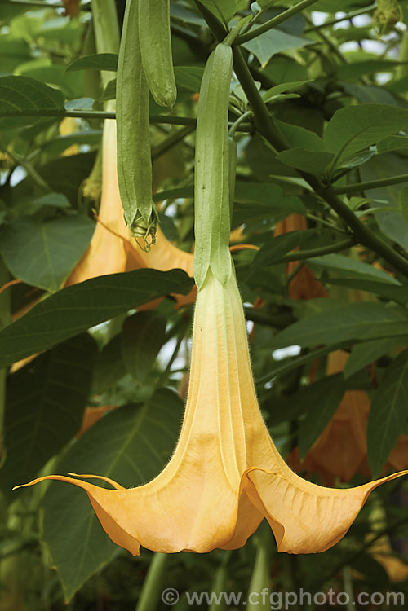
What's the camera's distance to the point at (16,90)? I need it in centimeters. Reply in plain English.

Judging by eye, the point at (16,90) is 49.3 centimeters from the camera.

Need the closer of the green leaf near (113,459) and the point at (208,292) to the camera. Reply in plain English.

Between the green leaf near (113,459) and the point at (208,292), the one more in the foreground is the point at (208,292).

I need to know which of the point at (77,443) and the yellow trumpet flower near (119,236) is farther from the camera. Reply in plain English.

Between the yellow trumpet flower near (119,236) and the point at (77,443), the one that lies farther from the camera is the point at (77,443).

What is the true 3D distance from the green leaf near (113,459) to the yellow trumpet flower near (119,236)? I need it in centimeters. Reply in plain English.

The Euclidean distance from the green leaf near (113,459) to the yellow trumpet flower near (119,236) measures 17.1 centimeters.

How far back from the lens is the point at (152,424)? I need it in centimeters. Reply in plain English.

Looking through the camera, the point at (152,424) is about 66.5 centimeters away.

